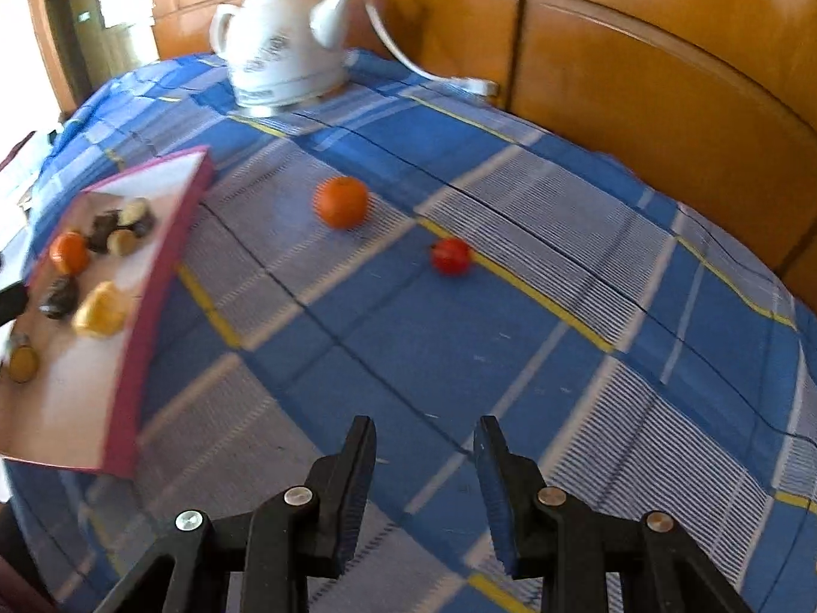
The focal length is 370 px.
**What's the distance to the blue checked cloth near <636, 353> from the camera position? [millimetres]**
213 millimetres.

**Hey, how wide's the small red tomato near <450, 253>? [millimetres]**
25 millimetres.

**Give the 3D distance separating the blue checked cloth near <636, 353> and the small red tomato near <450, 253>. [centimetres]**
13.9 centimetres.

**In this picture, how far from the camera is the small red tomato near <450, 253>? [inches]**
8.9 inches.

